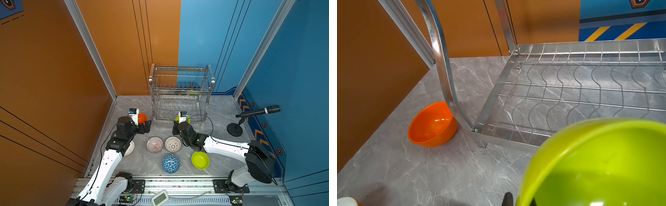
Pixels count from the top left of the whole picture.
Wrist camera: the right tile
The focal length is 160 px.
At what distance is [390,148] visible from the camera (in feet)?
1.50

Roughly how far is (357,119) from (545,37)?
0.64 m

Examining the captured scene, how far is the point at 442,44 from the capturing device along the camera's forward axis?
0.807 feet

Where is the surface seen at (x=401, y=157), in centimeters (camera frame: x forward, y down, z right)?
(42.3, 13.1, -25.0)

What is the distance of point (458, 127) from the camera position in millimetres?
428

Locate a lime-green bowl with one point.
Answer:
[615, 187]

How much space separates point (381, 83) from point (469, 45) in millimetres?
332

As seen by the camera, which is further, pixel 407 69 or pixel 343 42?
pixel 407 69

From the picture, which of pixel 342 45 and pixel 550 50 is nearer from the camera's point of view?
pixel 550 50

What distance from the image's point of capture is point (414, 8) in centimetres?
62.1

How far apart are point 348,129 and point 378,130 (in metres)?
0.08

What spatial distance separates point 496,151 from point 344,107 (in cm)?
49.1

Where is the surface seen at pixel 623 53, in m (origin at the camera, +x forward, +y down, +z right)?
(0.391, -0.125, 0.331)

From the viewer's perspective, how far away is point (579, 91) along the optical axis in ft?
1.21

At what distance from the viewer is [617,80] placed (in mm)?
352

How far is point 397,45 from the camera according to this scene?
648mm

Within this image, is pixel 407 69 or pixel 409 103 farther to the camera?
pixel 407 69

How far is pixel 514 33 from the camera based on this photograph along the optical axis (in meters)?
0.54
